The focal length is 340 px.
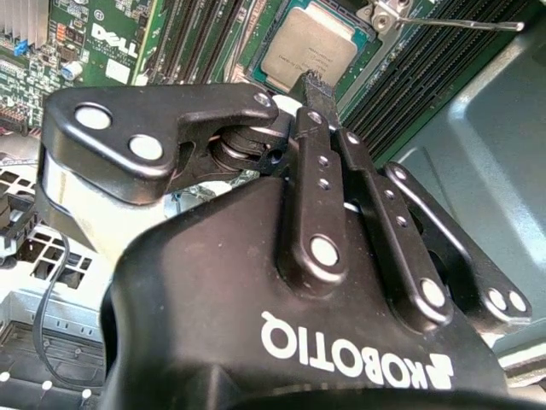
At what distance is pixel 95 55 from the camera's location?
20.0 centimetres

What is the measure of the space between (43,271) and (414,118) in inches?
10.94

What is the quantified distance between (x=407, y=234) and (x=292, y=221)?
0.030 meters

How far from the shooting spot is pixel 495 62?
0.190m

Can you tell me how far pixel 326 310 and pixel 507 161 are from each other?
15.2cm

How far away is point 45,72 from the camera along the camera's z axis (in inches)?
8.23

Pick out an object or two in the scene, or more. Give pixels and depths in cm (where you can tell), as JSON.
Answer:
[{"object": "cpu", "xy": [309, 47], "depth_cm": 18.2}, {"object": "thin wire locking lever", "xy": [461, 25]}]

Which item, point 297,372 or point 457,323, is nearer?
point 297,372

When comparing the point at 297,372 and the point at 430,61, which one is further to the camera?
the point at 430,61

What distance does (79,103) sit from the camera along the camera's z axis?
0.067m

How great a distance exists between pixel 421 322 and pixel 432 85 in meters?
0.178

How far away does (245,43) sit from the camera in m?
0.190

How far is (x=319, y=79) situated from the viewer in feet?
0.483

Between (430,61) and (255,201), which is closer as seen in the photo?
(255,201)

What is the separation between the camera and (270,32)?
0.184m

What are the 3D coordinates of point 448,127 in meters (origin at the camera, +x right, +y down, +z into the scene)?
(0.106, -0.046, 0.203)

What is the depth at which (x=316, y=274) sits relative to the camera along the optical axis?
0.058 meters

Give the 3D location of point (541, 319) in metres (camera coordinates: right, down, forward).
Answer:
(0.095, 0.041, 0.119)
